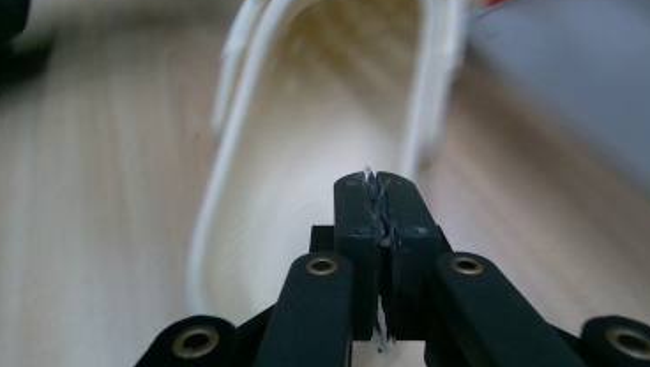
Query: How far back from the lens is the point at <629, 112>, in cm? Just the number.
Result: 19.1
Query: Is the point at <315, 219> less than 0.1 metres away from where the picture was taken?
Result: no
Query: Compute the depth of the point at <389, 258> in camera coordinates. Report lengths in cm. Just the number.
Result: 8.0
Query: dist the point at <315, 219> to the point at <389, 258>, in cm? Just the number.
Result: 10.9
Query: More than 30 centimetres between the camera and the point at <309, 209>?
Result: no
